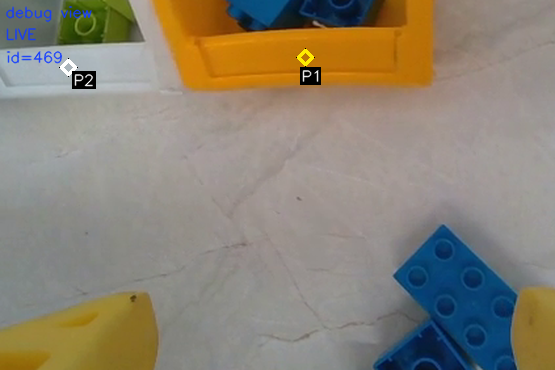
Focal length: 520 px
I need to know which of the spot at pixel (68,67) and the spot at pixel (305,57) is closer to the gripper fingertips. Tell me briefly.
The spot at pixel (305,57) is the nearer one.

